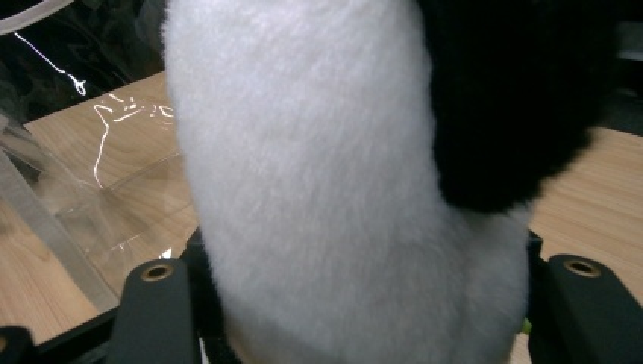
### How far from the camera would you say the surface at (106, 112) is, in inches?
Depth: 19.7 in.

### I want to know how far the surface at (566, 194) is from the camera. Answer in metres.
Close to 0.302 m.

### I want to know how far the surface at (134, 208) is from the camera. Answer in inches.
13.1 in.

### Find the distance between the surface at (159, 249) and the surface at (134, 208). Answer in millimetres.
They're about 72 mm apart.

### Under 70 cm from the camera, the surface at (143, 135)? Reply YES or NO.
YES

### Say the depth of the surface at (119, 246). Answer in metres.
Approximately 0.296 m.

